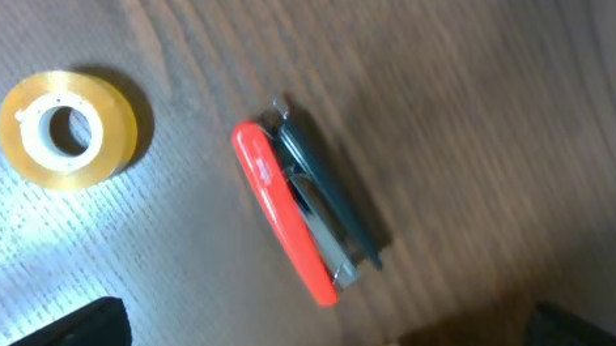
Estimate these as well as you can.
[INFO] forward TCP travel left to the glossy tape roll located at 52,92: 11.6 cm
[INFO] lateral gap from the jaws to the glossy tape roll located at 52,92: left 12.1 cm
